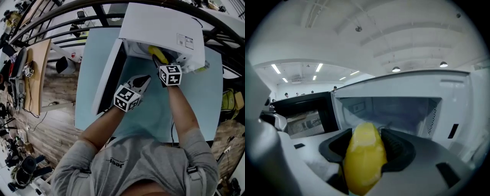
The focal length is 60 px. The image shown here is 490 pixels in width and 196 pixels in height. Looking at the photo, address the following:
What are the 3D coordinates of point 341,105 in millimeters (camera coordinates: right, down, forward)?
(-111, 28, 233)

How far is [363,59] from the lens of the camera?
111.02 inches

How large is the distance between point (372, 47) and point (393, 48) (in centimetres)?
134.5

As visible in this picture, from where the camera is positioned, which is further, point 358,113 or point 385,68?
point 385,68

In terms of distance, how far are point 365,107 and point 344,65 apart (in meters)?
2.337

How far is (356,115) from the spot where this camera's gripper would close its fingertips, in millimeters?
226

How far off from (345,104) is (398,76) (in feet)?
0.804

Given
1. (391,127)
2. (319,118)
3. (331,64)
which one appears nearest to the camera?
(319,118)

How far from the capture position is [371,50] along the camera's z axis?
2.909 metres

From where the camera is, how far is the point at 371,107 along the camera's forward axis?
1.354 ft

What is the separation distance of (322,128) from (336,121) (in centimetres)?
7.2

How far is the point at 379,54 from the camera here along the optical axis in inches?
129.96

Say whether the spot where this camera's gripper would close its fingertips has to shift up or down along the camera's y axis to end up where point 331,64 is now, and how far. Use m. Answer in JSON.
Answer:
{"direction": "up", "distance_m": 1.292}

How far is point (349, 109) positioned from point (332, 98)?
10.4 cm

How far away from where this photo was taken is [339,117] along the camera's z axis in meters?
0.227

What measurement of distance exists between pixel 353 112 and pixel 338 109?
0.097 m

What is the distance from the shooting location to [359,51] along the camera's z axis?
2.549 m

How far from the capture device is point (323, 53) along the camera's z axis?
1.298 metres

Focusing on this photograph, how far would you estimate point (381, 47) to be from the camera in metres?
2.678

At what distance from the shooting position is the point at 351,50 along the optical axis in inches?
84.33

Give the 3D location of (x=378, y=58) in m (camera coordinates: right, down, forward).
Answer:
(0.837, -2.989, 3.678)

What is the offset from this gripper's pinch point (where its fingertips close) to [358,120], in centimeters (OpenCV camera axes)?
(-4.6, 7.0, 21.5)

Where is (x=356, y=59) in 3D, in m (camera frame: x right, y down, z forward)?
(-0.523, -1.935, 2.473)

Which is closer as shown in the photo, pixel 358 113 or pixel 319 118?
pixel 319 118

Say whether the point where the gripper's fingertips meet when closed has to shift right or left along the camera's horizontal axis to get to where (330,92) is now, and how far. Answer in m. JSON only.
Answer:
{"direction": "left", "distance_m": 0.138}

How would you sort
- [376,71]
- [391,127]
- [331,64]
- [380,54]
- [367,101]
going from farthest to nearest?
[376,71] → [380,54] → [331,64] → [367,101] → [391,127]

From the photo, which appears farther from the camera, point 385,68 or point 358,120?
point 385,68
